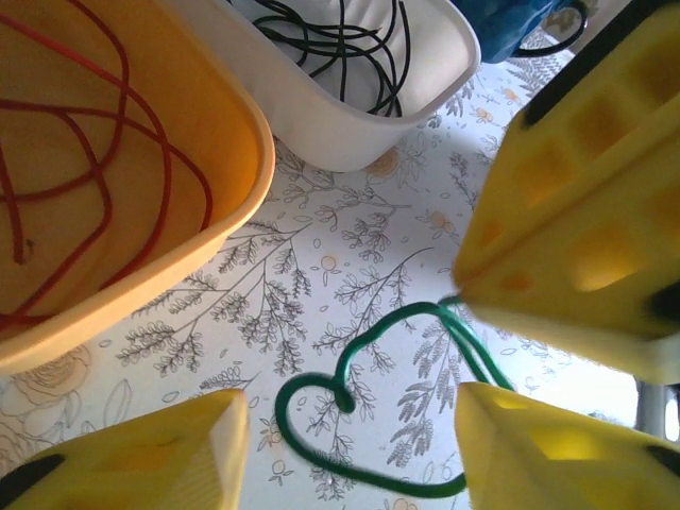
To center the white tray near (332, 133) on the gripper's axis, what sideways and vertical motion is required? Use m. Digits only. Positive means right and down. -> -0.009, -0.034
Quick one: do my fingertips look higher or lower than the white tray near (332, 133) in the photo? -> lower
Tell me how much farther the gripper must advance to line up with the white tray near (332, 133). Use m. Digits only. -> 0.160
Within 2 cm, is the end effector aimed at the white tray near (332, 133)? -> no
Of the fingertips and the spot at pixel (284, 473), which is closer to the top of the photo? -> the fingertips
